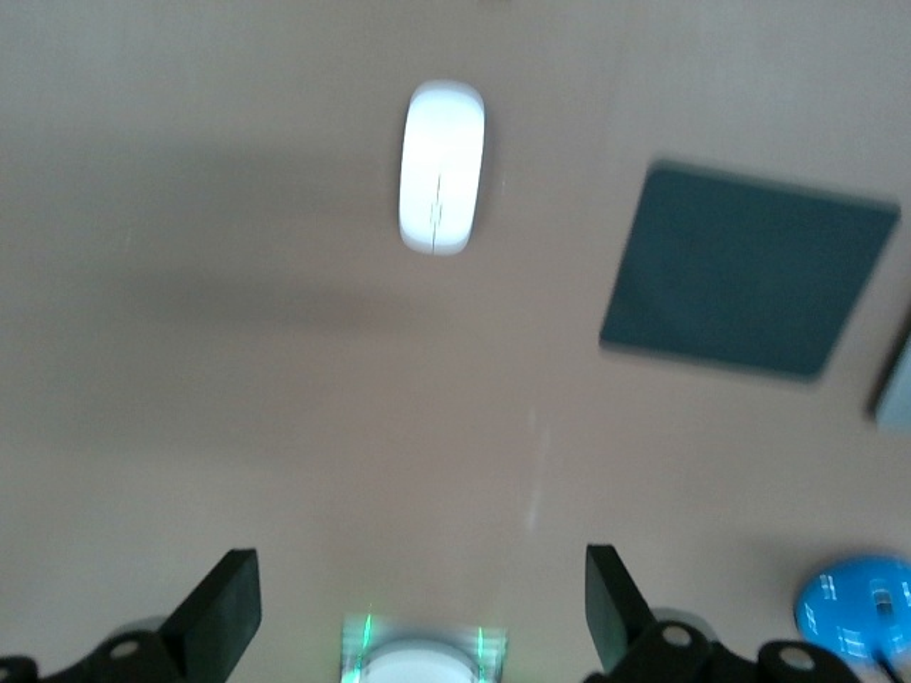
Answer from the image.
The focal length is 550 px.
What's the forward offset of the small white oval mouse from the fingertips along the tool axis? 24.7 centimeters
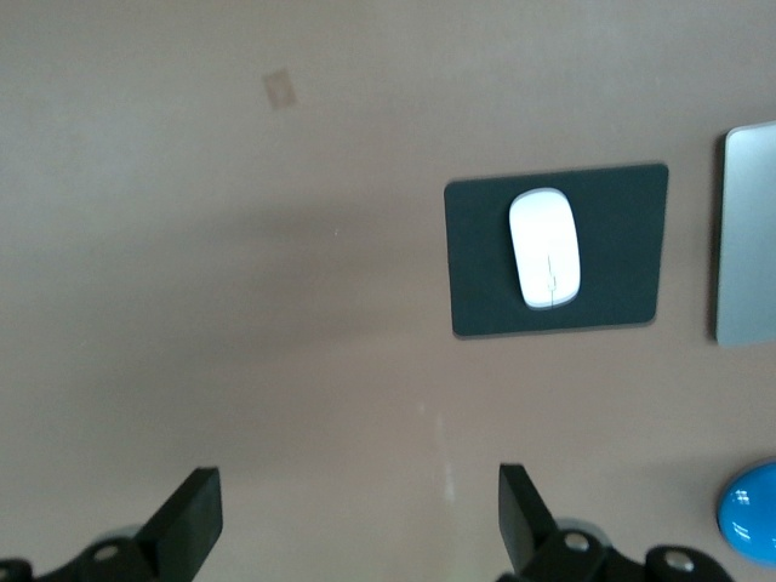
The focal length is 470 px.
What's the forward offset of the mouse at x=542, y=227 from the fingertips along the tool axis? 27.9 centimeters
